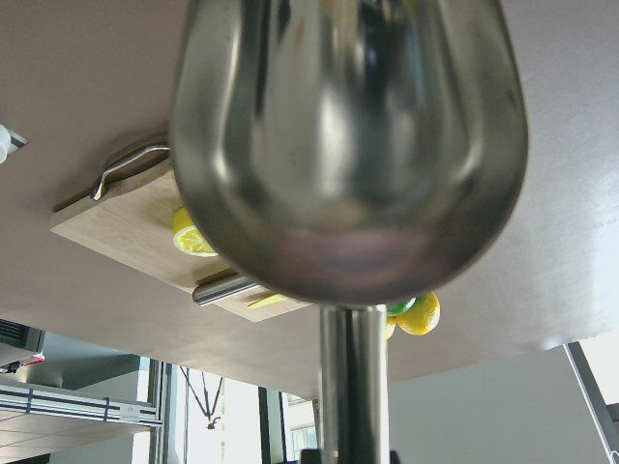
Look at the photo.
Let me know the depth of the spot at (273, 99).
About 9.9 centimetres
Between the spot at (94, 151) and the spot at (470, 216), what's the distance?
About 32.6 centimetres
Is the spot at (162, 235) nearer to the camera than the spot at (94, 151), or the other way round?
The spot at (94, 151)
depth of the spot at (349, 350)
About 9.1 centimetres
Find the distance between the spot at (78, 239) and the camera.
About 42.2 centimetres
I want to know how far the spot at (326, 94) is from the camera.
About 9.8 centimetres
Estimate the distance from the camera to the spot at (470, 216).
About 10.9 centimetres
